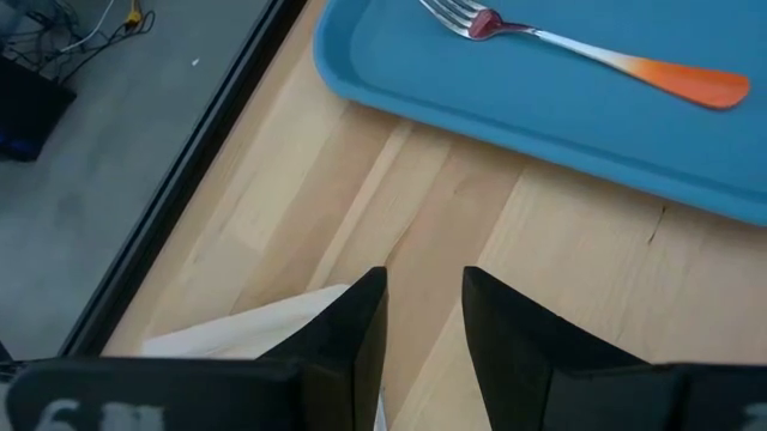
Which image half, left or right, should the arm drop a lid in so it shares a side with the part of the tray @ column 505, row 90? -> Right.
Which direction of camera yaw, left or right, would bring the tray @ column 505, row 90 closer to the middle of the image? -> Right.
